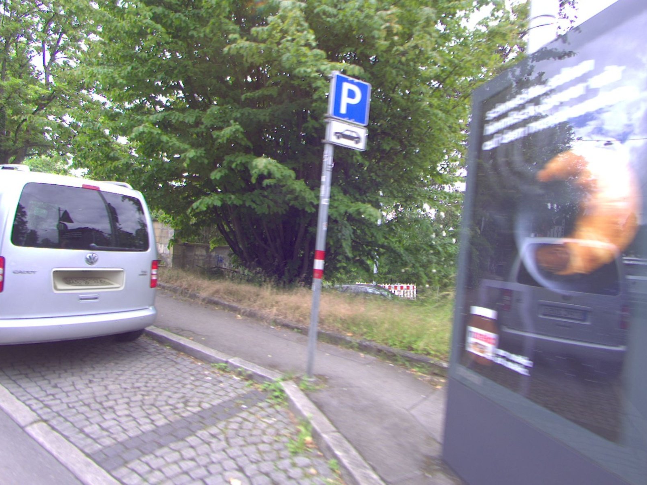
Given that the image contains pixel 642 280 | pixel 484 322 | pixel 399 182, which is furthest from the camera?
pixel 399 182

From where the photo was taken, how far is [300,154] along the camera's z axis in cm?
798

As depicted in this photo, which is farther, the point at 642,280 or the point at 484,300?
the point at 484,300

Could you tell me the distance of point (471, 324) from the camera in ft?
8.64

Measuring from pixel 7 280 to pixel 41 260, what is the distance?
11.5 inches

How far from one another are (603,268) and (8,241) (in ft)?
14.3

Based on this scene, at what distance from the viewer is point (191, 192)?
9.57 metres

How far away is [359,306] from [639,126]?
184 inches

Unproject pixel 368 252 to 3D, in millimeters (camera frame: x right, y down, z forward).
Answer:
(1104, 251, 9789)

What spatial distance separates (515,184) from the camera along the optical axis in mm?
2291

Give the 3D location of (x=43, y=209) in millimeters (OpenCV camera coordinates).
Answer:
(-2537, -285, 3669)

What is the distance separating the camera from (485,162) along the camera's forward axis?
8.62 feet

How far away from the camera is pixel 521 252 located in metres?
2.23

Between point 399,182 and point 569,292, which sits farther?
point 399,182

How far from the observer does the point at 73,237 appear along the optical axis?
3920mm

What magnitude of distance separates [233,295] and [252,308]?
0.74m

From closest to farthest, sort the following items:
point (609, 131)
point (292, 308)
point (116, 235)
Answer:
point (609, 131) → point (116, 235) → point (292, 308)

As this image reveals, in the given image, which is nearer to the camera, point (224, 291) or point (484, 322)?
point (484, 322)

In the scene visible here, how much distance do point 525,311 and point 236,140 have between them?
548 cm

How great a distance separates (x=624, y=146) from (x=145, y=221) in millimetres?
4273

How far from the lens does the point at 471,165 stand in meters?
2.73

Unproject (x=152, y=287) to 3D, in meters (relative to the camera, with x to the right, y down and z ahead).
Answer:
(-1.97, 0.51, 4.62)

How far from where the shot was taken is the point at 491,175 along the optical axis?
253 centimetres
